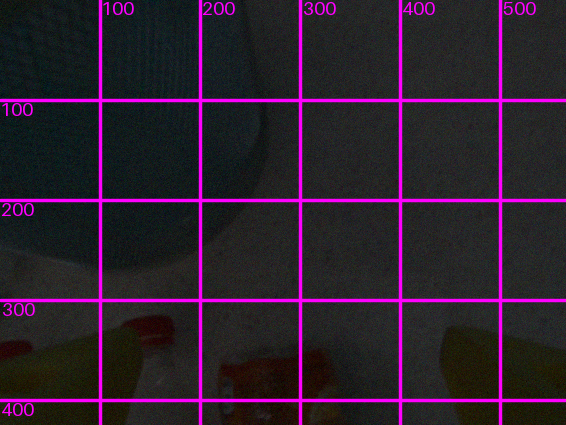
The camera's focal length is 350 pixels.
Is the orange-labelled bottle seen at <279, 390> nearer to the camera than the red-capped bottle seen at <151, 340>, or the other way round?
the orange-labelled bottle
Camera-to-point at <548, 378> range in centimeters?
7.0 centimetres
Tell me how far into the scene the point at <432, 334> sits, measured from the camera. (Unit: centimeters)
20.8 centimetres
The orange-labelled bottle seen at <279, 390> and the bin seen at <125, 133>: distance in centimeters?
12.4 centimetres
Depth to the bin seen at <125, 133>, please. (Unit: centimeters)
13.0 centimetres
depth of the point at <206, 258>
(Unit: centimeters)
24.4 centimetres
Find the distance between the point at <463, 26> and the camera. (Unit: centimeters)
28.6 centimetres
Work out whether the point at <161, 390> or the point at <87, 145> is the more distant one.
the point at <161, 390>
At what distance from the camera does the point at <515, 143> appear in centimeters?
24.4 centimetres
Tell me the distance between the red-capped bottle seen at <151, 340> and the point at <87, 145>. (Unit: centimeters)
11.5 centimetres
